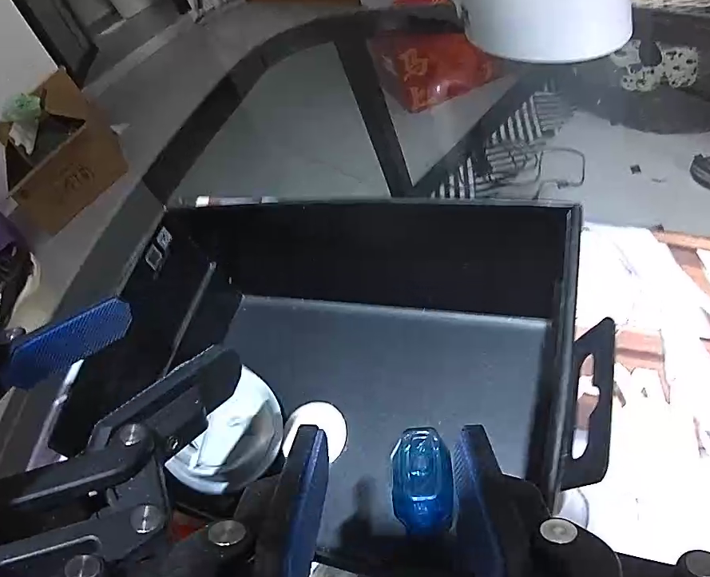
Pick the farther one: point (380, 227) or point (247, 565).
Point (380, 227).
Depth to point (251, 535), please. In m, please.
0.075 m.
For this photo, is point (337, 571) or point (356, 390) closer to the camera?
Point (337, 571).
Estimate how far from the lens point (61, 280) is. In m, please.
1.143 m.
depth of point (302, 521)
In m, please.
0.081 m.
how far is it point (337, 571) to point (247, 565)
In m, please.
0.104 m.
